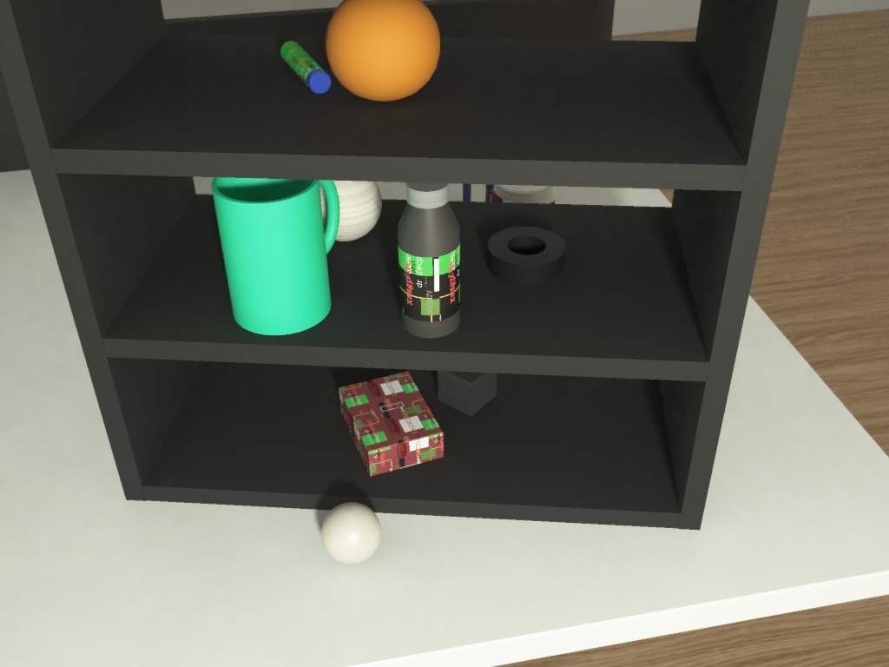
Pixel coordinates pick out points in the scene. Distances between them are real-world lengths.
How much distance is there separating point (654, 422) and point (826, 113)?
263.1 cm

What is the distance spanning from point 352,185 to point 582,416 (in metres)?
0.298

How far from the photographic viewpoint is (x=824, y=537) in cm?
76.8

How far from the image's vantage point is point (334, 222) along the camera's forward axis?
759 mm

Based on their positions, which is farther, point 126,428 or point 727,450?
point 727,450

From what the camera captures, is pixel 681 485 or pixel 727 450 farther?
pixel 727 450

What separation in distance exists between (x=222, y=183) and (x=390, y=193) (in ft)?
1.968

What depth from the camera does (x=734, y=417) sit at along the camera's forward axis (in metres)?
0.891

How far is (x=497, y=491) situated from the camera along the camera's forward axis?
791 millimetres

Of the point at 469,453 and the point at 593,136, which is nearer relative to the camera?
the point at 593,136

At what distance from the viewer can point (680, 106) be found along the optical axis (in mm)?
669

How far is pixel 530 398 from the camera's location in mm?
890

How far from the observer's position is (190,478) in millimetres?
807

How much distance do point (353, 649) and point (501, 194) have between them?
21.34 inches

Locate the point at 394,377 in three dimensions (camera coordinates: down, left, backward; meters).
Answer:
(0.041, 0.046, -0.871)

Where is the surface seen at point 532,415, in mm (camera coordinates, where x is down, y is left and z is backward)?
(76, -81, -870)

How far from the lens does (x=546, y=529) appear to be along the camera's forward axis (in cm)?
77.9
